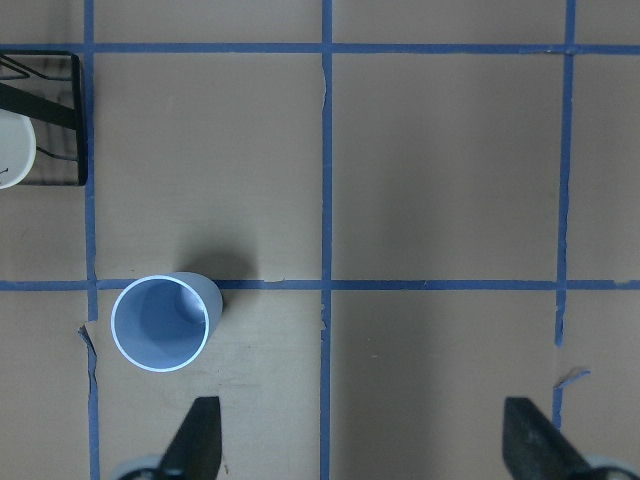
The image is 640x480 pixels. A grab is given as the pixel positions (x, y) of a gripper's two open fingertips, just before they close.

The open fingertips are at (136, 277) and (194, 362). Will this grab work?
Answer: Yes

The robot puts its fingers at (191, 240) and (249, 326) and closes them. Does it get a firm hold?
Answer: No

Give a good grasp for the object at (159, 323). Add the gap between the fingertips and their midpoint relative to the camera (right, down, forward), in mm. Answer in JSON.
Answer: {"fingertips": [[139, 274], [196, 361]], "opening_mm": 90, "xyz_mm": [-135, 69, 401]}

